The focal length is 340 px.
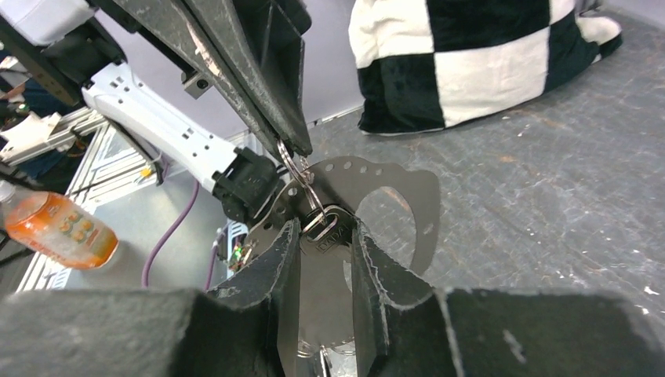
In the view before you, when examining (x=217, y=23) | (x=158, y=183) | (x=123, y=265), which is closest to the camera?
(x=217, y=23)

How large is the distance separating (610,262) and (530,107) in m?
0.289

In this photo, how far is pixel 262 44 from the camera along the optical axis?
0.141m

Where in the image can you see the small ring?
(296, 173)

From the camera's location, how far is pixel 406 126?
0.596m

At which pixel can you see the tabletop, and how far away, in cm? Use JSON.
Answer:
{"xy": [533, 173], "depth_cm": 47.8}

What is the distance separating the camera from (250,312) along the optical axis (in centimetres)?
5.2

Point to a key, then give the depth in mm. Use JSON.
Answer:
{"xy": [328, 231], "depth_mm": 142}

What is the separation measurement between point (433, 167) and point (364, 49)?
0.226 m

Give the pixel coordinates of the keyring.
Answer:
(312, 196)

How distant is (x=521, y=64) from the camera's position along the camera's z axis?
1.626 feet

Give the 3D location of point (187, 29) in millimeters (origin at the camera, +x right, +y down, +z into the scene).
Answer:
(-53, -59, 124)

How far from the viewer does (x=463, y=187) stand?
0.499m

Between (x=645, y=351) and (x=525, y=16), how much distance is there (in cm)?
54.8

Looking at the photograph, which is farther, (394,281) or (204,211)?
(204,211)

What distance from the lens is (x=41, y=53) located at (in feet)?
1.249

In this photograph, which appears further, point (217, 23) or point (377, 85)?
point (377, 85)

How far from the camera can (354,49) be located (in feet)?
1.856

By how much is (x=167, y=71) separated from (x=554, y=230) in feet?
2.327

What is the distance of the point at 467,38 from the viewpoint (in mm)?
480

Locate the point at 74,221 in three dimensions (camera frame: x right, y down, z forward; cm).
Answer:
(-43.6, 5.5, 57.1)
